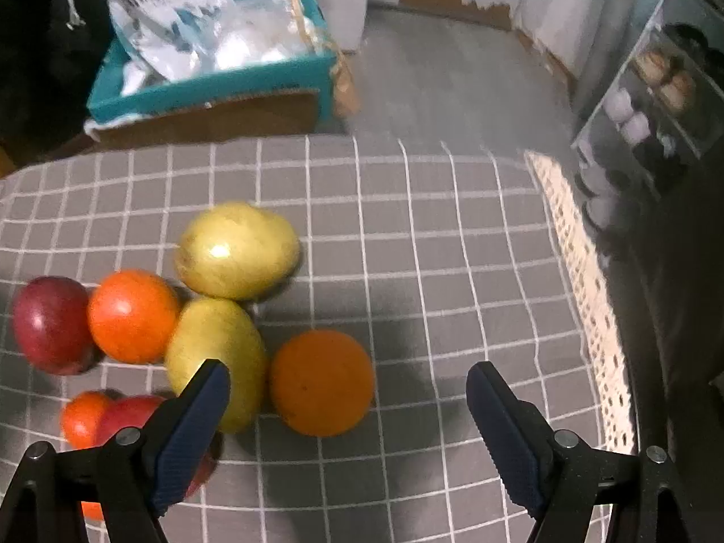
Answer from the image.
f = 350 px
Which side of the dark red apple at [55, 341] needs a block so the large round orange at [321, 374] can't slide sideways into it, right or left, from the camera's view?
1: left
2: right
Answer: 2
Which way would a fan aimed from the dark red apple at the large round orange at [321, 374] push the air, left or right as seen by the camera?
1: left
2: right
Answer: 2
